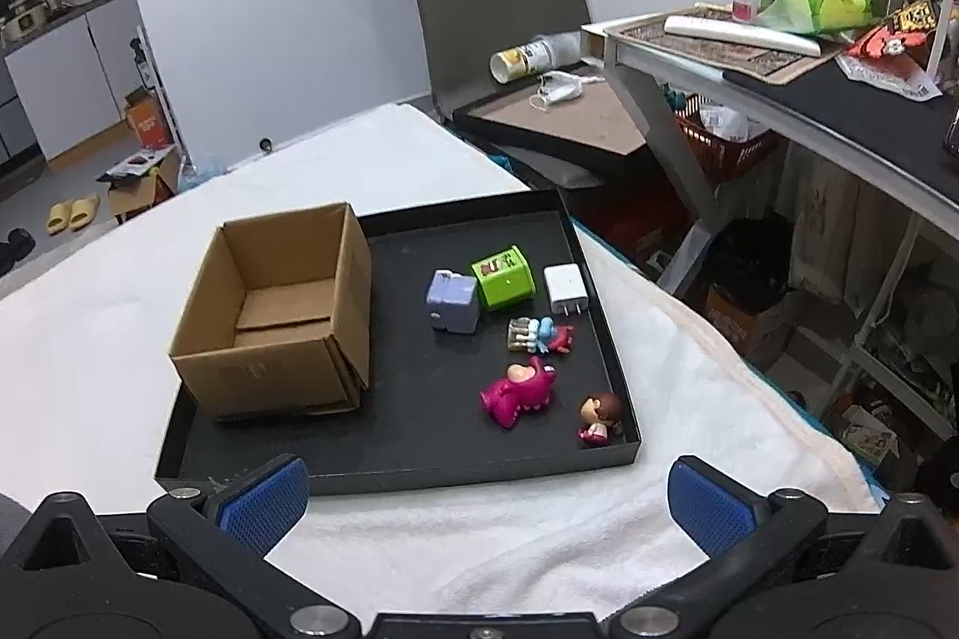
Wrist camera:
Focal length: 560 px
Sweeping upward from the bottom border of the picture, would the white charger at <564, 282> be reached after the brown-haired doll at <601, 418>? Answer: yes
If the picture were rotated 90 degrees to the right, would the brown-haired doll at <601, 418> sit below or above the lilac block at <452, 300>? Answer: below
